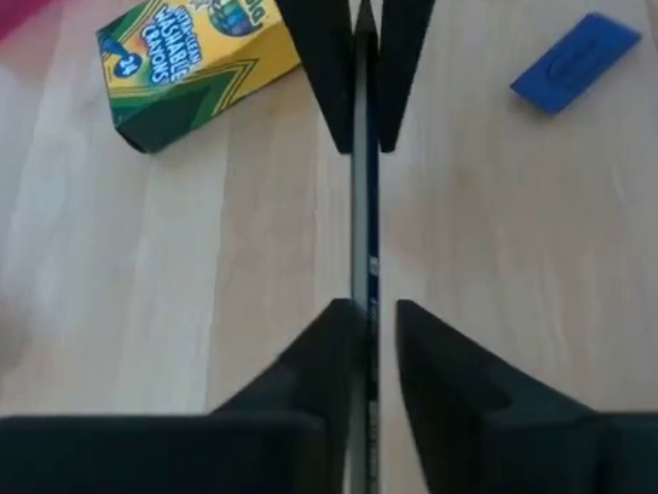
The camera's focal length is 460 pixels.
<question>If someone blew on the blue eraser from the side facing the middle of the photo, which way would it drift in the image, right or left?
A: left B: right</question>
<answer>B</answer>
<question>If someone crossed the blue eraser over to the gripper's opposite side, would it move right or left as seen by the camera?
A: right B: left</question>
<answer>B</answer>
